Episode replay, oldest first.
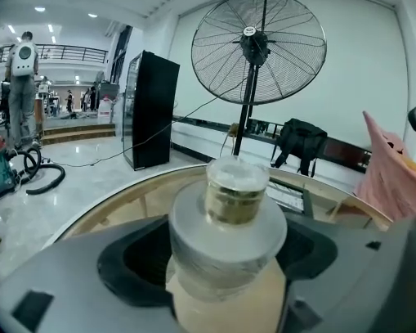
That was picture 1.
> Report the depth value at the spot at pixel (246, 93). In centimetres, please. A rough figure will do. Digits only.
59
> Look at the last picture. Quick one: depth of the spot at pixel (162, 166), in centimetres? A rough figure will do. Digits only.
132
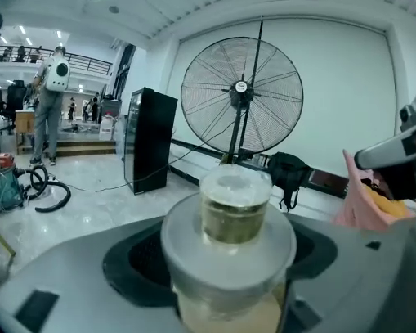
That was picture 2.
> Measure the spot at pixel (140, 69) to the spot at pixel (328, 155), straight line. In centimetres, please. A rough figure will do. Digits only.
443
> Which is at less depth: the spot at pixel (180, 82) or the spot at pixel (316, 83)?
spot at pixel (316, 83)
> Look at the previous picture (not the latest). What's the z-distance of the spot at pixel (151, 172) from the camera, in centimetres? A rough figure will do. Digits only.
117
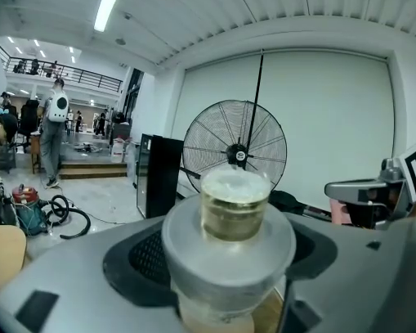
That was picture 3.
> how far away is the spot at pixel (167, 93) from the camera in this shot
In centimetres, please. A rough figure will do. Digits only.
249
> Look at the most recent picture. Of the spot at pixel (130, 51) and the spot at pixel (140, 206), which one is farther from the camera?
spot at pixel (130, 51)
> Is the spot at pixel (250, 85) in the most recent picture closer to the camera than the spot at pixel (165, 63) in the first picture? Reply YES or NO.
NO
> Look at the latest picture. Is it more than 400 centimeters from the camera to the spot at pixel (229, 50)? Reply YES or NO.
NO
